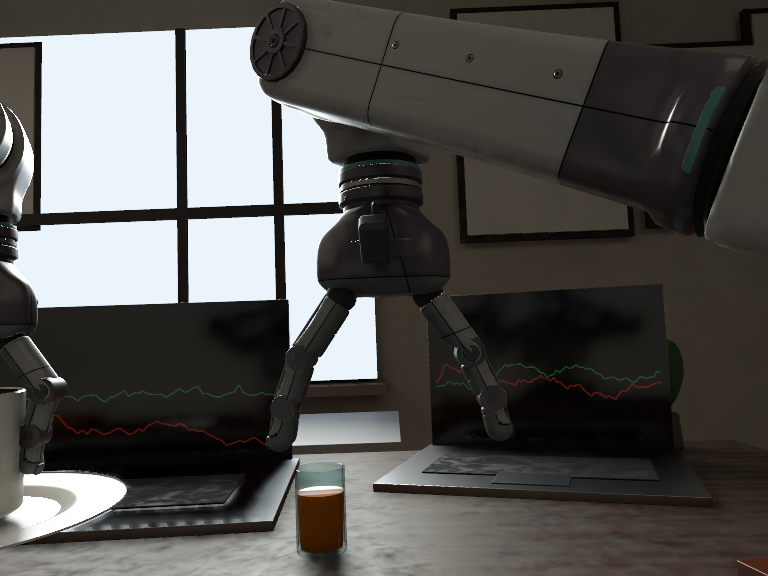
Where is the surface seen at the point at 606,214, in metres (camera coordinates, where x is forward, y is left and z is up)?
(3.189, -1.137, 0.376)

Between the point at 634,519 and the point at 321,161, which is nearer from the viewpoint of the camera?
the point at 634,519

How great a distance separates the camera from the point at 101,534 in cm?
101.1

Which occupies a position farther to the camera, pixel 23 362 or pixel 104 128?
pixel 104 128

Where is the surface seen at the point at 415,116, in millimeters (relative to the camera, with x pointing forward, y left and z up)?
(312, -16, 86)

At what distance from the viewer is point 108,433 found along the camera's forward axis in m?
1.53

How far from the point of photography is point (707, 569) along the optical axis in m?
0.80

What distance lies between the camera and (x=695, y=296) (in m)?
3.23

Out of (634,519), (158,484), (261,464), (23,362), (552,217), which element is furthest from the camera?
(552,217)

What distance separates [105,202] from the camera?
3243 mm

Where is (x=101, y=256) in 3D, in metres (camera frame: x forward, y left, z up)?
(3.221, 1.458, 0.163)

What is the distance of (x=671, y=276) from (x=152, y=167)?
276.0 centimetres

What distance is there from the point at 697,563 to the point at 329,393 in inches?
90.37

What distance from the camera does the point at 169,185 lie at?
10.648 ft

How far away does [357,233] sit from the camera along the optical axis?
41.4cm

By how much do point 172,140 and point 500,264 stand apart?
1833 mm

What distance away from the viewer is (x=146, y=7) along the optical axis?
11.149ft

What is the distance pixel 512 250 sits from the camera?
10.708 ft

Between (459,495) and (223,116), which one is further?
(223,116)

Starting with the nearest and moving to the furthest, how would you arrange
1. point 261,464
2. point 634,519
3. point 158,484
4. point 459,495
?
point 634,519, point 459,495, point 158,484, point 261,464

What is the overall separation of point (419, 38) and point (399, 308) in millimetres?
2945

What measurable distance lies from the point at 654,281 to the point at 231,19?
8.698 ft

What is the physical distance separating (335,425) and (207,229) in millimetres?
1365
